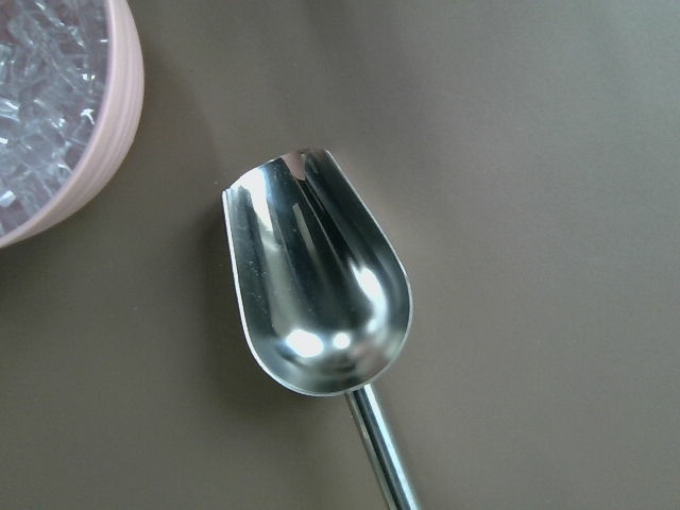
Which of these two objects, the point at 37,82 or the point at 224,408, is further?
the point at 224,408

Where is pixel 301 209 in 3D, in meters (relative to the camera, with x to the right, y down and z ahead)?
(-0.024, -0.026, 0.294)

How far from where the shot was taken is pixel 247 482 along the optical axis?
32.9 cm

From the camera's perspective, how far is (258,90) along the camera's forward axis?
0.311m

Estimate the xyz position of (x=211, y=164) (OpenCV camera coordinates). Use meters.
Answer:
(-0.083, -0.058, 0.317)

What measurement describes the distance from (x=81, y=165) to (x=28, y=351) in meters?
0.171

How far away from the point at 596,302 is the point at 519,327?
49 mm

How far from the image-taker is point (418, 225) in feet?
1.013

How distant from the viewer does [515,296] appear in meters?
0.307

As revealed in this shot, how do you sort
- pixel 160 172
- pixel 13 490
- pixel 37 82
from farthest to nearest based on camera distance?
pixel 13 490, pixel 160 172, pixel 37 82

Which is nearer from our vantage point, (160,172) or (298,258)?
(298,258)

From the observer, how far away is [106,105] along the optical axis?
23.6 cm

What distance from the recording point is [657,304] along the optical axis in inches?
11.82

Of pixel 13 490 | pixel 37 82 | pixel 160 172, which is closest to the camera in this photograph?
pixel 37 82

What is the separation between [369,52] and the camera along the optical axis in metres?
0.304

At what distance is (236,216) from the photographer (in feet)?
0.970

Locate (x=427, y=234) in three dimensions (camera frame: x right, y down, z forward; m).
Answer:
(0.054, -0.012, 0.309)

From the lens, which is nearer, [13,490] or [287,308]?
[287,308]

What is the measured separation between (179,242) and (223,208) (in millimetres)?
37

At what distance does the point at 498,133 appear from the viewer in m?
0.301

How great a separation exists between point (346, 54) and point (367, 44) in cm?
1.4

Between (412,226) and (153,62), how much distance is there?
0.645 feet

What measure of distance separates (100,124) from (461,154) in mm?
202
